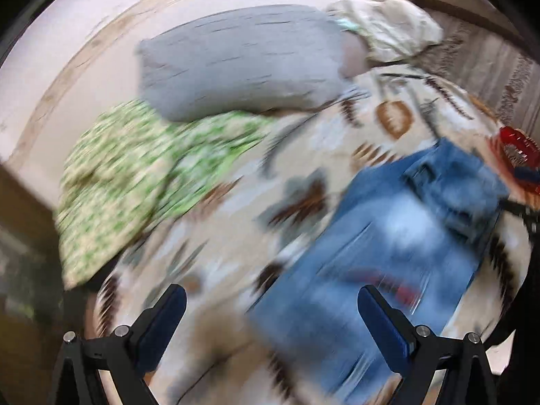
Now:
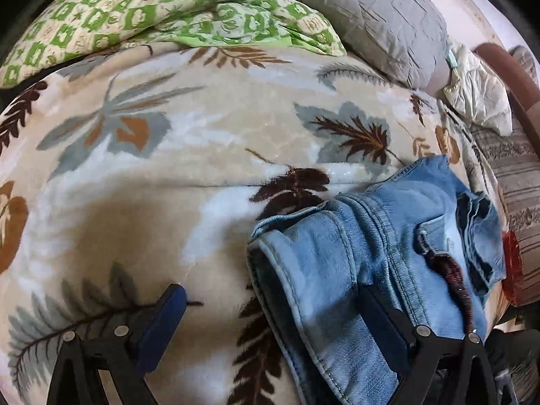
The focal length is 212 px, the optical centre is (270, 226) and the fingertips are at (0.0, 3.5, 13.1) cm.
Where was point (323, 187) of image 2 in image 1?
[282, 268]
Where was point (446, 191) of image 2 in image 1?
[375, 199]
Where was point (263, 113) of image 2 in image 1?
[241, 239]
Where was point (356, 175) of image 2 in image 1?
[300, 244]
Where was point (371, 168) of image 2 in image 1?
[310, 231]
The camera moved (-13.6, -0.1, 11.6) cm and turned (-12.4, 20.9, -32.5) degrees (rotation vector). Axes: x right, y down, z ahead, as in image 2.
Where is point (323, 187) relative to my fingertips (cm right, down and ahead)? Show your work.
In image 1: (282, 268)
Lens distortion: small
Corrected for the turn = (282, 268) rotated by (12.4, -20.9, 32.5) degrees = (194, 202)
Shift in x = 194 - 323 = -129 px
Pixels from centre = 194 - 270 = -76 px
Depth = (focal length * move right - pixels from centre * move ahead) / shift = (212 * (-13.6) - (-76) * 11.6) / (-129) = (-2883.2 - (-881.6)) / (-129) = -2001.6 / (-129) = 15.5 cm
Right of the camera: about 4.1 cm
Down from the camera: about -3.0 cm
From the fingertips = (right, down, depth) - fingertips = (4.1, -3.0, 15.5) - (0.0, 3.5, 13.1) = (4.1, -6.5, 2.4) cm
If I closed now, would that point be between the fingertips? no
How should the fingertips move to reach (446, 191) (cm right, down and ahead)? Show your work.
In image 1: (375, 199)
Lens distortion: too large to triangulate
Depth by eye: about 17.2 cm
Right of the camera: about 19.6 cm
Down from the camera: about -3.9 cm
From the fingertips = (right, down, depth) - fingertips = (19.6, -3.9, 17.2) - (0.0, 3.5, 13.1) = (19.6, -7.4, 4.1) cm
If I closed now, would that point be between the fingertips? no
